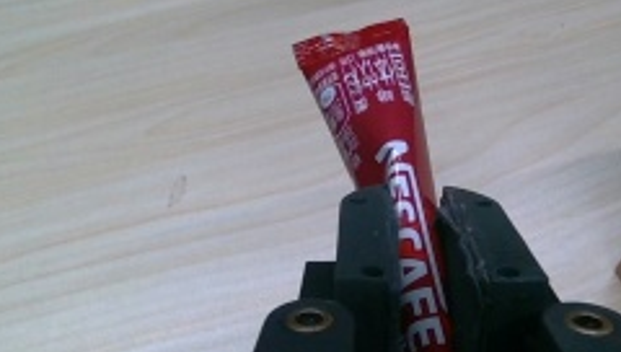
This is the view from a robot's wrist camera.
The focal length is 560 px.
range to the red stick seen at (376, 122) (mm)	114
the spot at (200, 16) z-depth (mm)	323
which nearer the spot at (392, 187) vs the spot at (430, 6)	spot at (392, 187)
